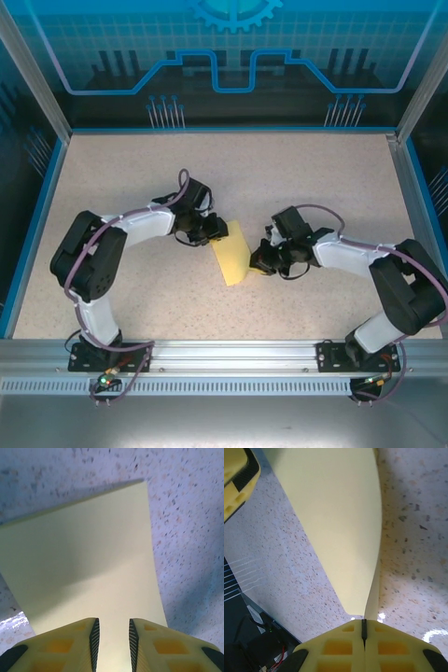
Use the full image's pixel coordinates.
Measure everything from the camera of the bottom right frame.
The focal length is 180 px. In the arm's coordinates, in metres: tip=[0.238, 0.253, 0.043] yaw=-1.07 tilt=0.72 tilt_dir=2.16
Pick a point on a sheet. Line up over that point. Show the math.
Sheet: pixel (339, 518)
Going straight down, the gripper lands at: (402, 593)
Error right in the image ~ -0.052 m
Error up in the image ~ 0.041 m
Image right, in the arm's axes = (cos(yaw), sin(yaw)) = (cos(-1.07), sin(-1.07)) = (0.480, -0.877)
Image up, in the arm's axes = (-sin(yaw), cos(yaw)) = (0.877, 0.480)
Move = error right * image right + error up * image up = -0.052 * (0.480, -0.877) + 0.041 * (0.877, 0.480) = (0.011, 0.065) m
Target = tip + move = (0.238, 0.253) + (0.011, 0.065) = (0.249, 0.318) m
Length of the move = sqrt(0.011**2 + 0.065**2) = 0.066 m
Lined up to begin with (within 0.02 m)? 0.066 >= 0.02, so no
